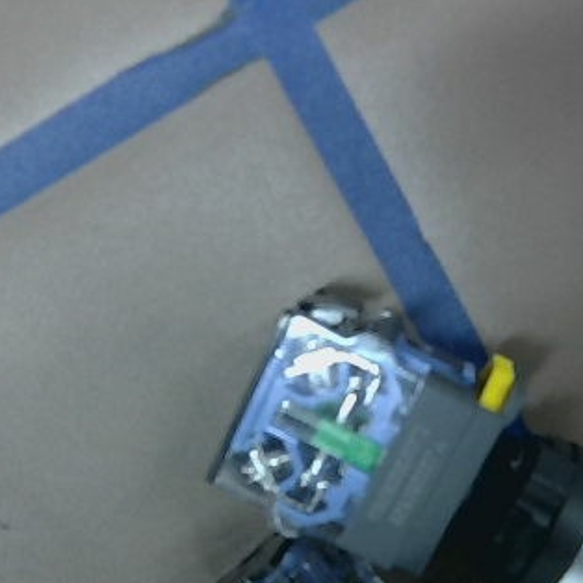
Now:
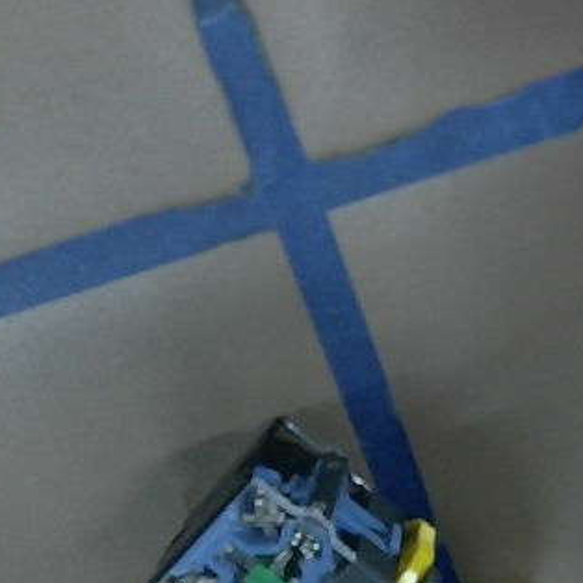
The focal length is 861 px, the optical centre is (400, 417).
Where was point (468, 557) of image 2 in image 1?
[561, 417]
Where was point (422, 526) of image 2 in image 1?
[494, 356]
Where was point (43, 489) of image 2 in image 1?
[75, 414]
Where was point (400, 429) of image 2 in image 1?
[455, 268]
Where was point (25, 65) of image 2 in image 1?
out of view
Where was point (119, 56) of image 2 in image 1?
out of view
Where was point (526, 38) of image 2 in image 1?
out of view
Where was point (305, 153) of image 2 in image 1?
out of view
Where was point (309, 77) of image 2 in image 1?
out of view
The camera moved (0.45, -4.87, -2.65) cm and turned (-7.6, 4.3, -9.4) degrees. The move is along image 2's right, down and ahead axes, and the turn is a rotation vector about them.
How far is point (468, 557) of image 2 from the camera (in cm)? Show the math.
Match in image 1: (561, 417)
Lens distortion: small
With the camera's turn undone = (561, 417) rotated by (7.6, -4.3, 9.4) degrees = (503, 324)
Shift in y = 324 - 557 = -233 px
Pixels from centre = 324 - 417 = -93 px
Depth = (focal length * move down - pixels from centre * move ahead) / shift = (861 * (-4.87) - (-93) * (-2.65)) / (-233) = (-4193.07 - 246.45) / (-233) = -4439.52 / (-233) = 19.1 cm
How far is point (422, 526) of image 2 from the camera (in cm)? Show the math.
Match in image 1: (494, 356)
Lens distortion: small
With the camera's turn undone = (494, 356) rotated by (7.6, -4.3, 9.4) degrees = (448, 252)
Shift in y = 252 - 526 = -274 px
Pixels from centre = 252 - 417 = -165 px
Depth = (focal length * move down - pixels from centre * move ahead) / shift = (861 * (-4.87) - (-165) * (-2.65)) / (-274) = (-4193.07 - 437.25) / (-274) = -4630.32 / (-274) = 16.9 cm
